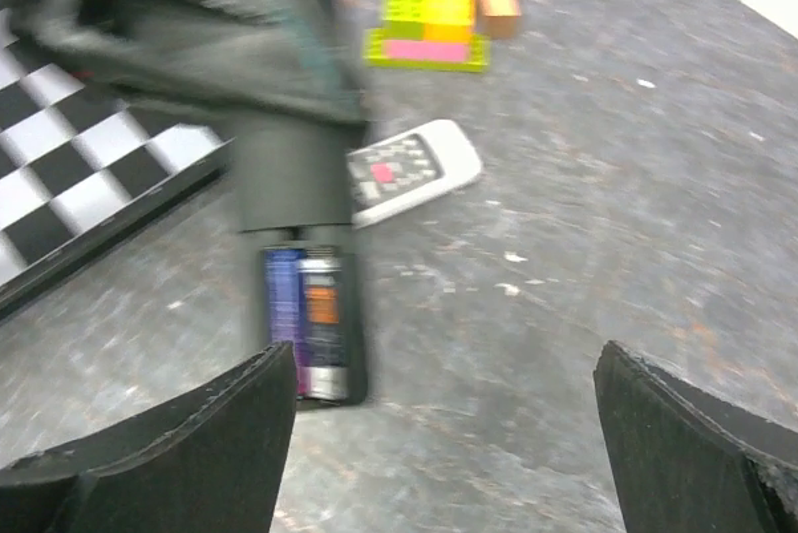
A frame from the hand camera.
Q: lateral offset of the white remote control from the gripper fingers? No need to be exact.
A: Left: 2 centimeters
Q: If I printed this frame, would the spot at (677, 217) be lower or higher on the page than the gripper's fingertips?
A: Higher
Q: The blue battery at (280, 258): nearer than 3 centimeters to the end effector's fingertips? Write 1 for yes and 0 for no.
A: 0
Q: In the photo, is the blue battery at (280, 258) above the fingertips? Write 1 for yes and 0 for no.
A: 1
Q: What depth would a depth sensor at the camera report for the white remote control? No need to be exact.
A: 41 centimeters
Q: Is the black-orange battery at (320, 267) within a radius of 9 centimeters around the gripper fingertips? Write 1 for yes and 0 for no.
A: 1
